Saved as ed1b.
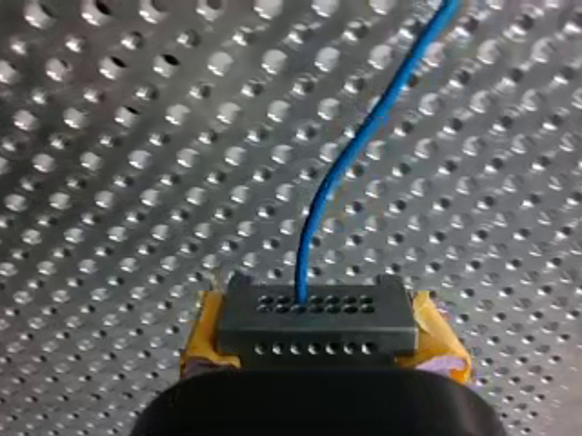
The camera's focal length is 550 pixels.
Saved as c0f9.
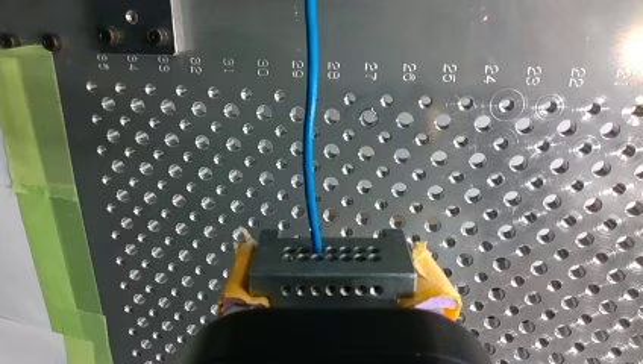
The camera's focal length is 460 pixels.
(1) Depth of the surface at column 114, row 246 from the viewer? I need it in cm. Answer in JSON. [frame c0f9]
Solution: {"result_cm": 32.0}
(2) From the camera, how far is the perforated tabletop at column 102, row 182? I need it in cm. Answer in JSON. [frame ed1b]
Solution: {"result_cm": 24.1}
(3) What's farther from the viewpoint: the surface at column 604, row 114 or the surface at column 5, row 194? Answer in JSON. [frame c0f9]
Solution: {"result": "surface at column 5, row 194"}
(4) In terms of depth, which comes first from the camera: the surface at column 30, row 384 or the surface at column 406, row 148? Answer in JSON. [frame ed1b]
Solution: {"result": "surface at column 406, row 148"}
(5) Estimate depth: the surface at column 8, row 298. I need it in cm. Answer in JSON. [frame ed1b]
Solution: {"result_cm": 28.7}
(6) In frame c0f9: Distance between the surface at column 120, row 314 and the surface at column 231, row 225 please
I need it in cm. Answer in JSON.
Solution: {"result_cm": 12.5}
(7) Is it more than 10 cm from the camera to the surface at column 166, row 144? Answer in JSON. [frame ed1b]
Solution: {"result": true}
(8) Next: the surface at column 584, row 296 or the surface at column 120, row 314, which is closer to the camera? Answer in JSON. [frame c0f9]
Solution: {"result": "surface at column 584, row 296"}
